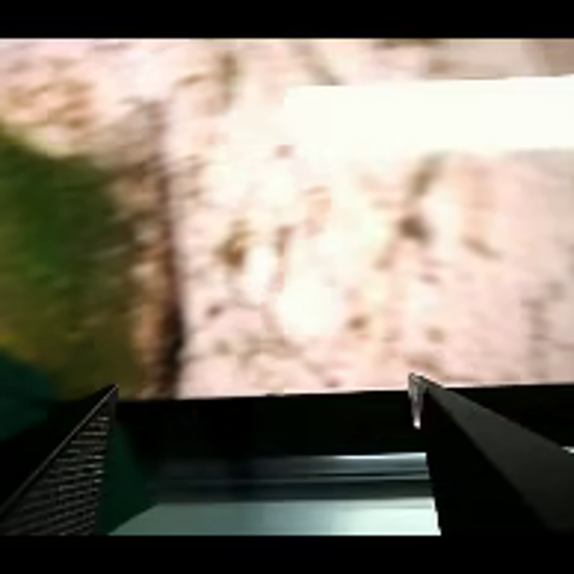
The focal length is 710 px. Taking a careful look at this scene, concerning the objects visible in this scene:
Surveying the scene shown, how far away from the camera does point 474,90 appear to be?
1.604 ft

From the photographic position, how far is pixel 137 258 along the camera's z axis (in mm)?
460

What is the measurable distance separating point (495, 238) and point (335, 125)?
13.2 cm

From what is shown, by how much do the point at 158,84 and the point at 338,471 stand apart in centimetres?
28.4

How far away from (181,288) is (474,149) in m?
0.22

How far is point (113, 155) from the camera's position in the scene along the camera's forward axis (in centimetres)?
45.9

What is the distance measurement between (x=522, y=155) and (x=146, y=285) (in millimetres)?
268

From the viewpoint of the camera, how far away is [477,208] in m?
0.48

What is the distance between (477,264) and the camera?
483 mm

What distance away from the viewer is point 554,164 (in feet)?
1.62

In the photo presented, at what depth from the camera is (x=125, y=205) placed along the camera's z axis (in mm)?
459

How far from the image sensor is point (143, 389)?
46.1 centimetres

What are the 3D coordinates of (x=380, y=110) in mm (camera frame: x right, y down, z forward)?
(62, -118, 479)

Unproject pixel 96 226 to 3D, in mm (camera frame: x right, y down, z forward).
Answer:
(-124, -39, 458)

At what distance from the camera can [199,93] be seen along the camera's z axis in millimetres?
462

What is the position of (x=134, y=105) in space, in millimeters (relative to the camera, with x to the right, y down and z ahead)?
(-99, -118, 459)

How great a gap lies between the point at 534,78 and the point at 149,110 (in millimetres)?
262

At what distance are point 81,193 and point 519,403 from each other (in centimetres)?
32.4
